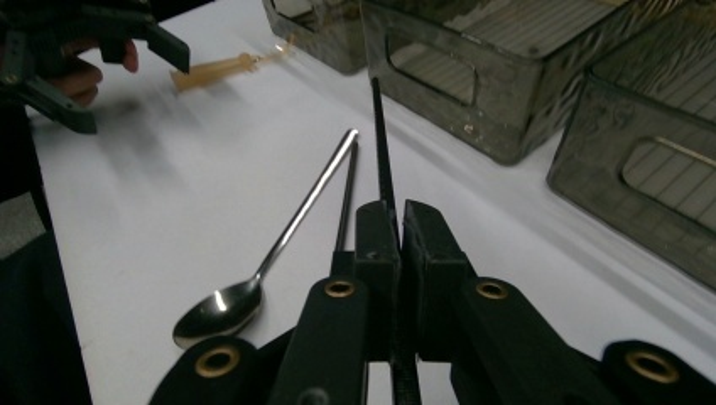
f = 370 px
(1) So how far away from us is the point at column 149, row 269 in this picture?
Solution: approx. 233 mm
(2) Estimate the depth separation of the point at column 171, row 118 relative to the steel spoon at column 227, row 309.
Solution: approx. 152 mm
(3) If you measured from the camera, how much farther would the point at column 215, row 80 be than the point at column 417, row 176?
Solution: approx. 121 mm
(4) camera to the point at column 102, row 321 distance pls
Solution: approx. 214 mm
